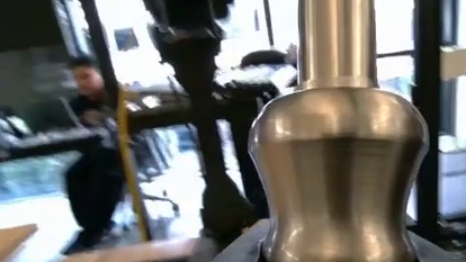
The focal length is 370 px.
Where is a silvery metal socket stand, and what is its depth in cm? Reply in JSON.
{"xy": [338, 136], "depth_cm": 7.1}
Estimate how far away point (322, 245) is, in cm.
7.4
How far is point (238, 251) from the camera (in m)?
0.085
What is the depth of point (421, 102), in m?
0.595
